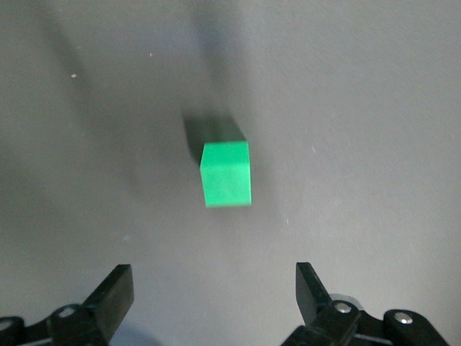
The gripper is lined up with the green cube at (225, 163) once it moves 5 mm right and 68 mm up.
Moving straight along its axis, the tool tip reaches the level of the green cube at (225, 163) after 37 mm.
